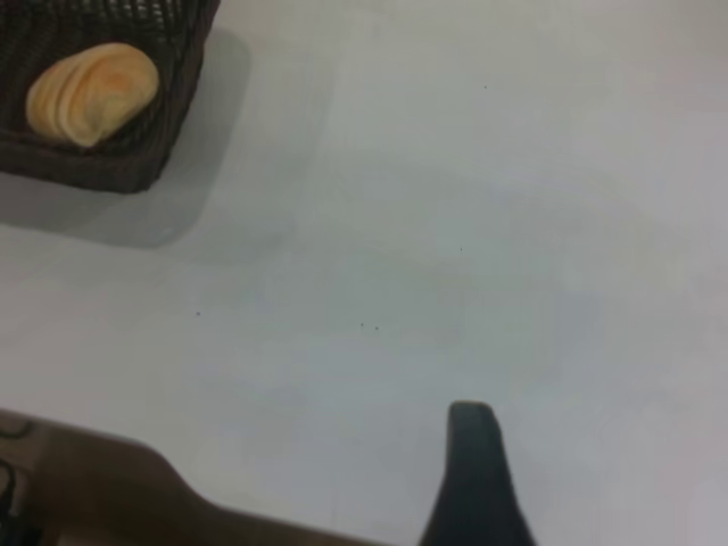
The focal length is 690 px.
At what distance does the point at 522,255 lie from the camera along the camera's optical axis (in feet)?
1.554

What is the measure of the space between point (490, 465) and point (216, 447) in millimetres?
332

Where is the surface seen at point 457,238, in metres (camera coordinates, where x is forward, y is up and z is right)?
(0.477, 0.028, 0.069)

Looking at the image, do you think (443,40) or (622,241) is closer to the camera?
(622,241)

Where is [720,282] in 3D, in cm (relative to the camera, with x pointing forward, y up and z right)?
(47.1, -0.2, 24.5)

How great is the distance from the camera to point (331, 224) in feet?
1.566

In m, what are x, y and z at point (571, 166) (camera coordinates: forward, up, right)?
(0.508, 0.082, 0.156)

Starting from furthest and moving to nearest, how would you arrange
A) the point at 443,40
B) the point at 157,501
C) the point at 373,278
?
the point at 443,40 → the point at 373,278 → the point at 157,501

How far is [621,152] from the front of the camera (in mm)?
515

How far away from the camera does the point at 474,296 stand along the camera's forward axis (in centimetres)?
45.8

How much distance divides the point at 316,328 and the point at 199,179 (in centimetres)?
14.1

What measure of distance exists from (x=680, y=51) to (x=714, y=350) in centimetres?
25.7

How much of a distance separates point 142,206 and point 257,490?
20.9cm

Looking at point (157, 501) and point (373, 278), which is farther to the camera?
point (373, 278)

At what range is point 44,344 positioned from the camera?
0.432 metres

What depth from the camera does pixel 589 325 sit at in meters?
0.453

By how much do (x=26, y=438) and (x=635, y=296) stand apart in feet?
1.284

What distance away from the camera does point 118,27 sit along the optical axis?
0.525 metres

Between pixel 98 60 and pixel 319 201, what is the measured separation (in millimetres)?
173

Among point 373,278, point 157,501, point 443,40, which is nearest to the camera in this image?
point 157,501

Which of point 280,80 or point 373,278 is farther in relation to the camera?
point 280,80

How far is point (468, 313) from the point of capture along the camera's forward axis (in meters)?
0.452

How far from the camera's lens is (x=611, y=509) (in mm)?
404
